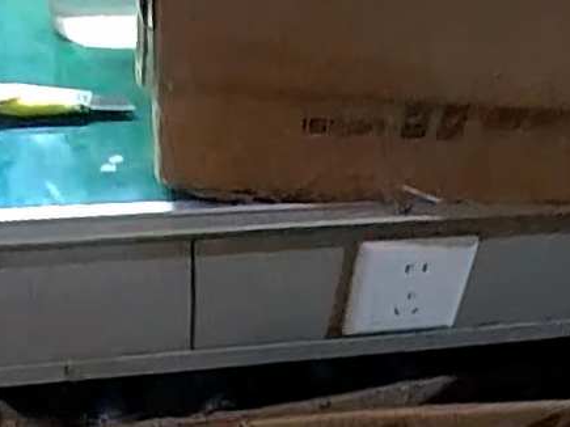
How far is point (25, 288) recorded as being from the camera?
0.48 metres

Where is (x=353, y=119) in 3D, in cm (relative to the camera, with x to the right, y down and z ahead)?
(3.7, -5.1, 43.0)

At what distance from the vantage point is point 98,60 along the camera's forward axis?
57.6 cm

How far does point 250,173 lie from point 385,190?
0.257 ft

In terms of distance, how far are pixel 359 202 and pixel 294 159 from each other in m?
0.05

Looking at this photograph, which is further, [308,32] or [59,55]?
[59,55]

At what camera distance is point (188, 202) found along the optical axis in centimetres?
44.3

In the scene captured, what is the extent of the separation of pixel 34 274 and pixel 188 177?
0.12 metres

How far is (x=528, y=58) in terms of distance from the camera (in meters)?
0.66

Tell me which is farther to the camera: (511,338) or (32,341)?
(511,338)

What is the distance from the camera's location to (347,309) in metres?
0.54

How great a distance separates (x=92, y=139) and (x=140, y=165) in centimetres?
4.1

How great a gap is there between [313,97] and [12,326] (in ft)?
0.81

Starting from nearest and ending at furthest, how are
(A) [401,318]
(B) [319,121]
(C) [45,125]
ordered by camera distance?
(B) [319,121] → (C) [45,125] → (A) [401,318]

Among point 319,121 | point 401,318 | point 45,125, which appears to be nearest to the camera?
point 319,121

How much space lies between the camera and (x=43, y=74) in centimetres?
58.5

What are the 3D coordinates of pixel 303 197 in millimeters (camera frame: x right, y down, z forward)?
(10, -9, 451)

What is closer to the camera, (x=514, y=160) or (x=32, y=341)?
(x=514, y=160)

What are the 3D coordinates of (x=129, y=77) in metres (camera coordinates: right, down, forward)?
(-0.114, -0.100, 0.574)

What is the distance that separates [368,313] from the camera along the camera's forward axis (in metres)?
0.55

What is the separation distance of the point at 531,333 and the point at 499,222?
142 millimetres

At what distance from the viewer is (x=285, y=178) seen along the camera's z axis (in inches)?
17.41

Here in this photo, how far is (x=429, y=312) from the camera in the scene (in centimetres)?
55.6
